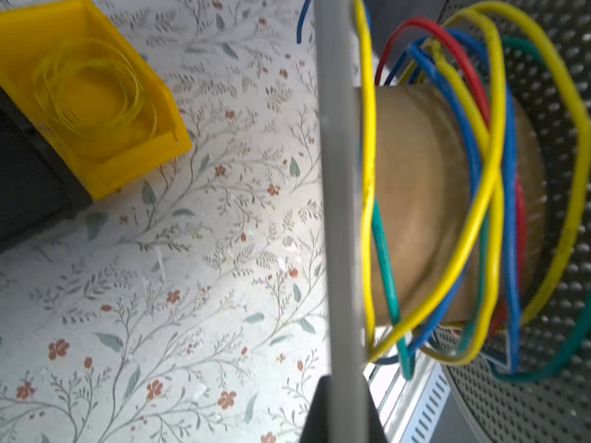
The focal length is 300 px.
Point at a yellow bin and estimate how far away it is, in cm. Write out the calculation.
Location: (11, 39)
Endpoints: (30, 119), (125, 39)
Span in the image = √((125 − 30)² + (119 − 39)²) = 124 px
Real span ≈ 12.8 cm
Depth = focal length × real span ÷ span in the image = 300 × 12.8 ÷ 124 = 31.0 cm
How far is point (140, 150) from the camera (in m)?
0.34
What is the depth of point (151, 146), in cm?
35.1
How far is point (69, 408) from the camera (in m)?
0.28
